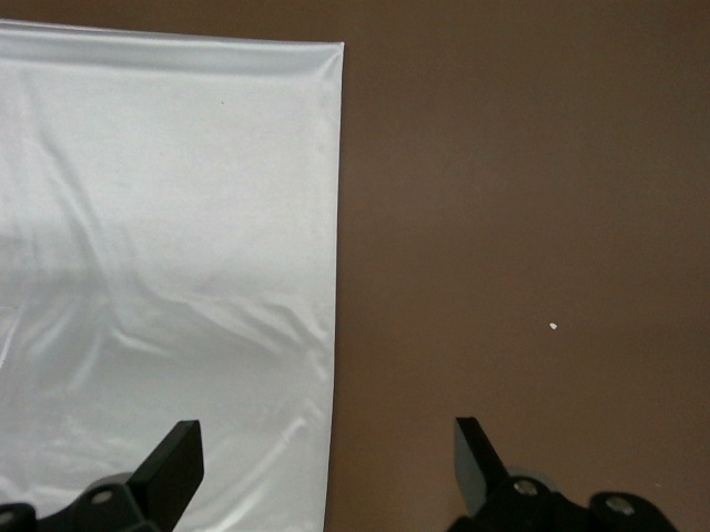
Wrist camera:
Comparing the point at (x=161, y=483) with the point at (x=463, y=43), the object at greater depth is the point at (x=463, y=43).
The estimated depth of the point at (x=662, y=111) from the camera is 0.566 metres.
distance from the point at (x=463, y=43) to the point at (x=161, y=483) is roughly 0.580 metres
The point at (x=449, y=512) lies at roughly 0.621 metres from the camera.
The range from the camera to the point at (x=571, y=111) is 0.560 metres.
